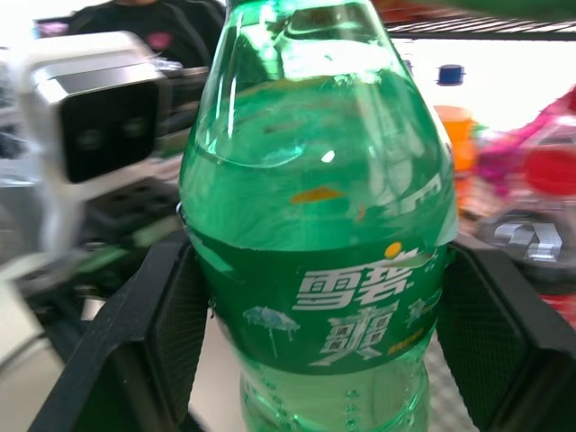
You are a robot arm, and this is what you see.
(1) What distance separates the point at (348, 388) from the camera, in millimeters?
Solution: 76 mm from the camera.
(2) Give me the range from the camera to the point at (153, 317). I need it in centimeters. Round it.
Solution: I'd estimate 6 cm.
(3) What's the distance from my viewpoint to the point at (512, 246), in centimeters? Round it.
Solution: That's 17 cm.
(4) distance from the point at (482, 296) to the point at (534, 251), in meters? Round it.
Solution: 0.13 m or so.
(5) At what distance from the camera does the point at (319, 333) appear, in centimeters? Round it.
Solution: Approximately 7 cm.
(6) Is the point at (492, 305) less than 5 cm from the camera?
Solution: no
